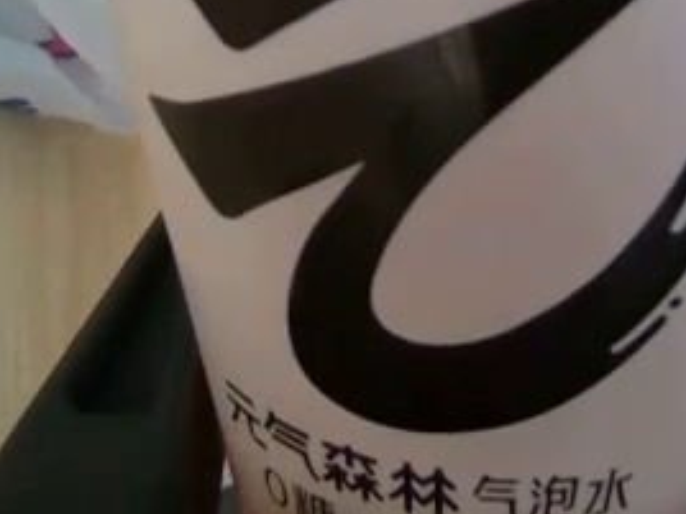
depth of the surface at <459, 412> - 6.8 cm
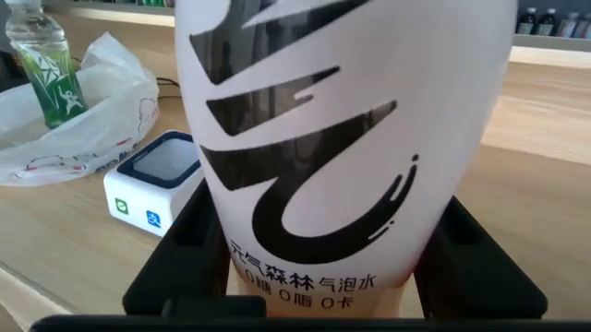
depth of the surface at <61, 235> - 31.2 cm
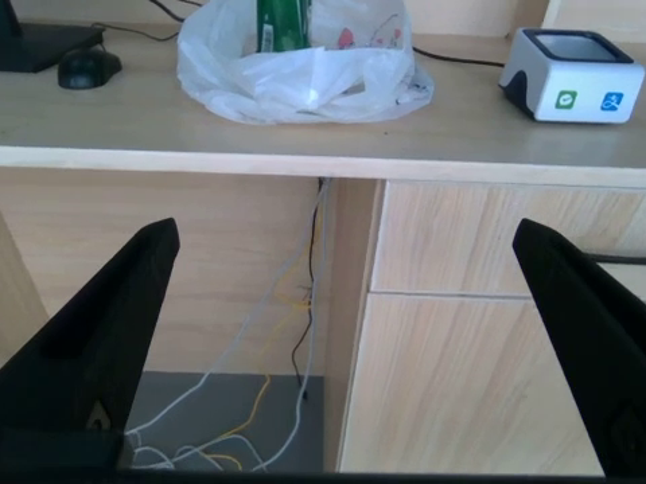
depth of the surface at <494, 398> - 53.9 cm
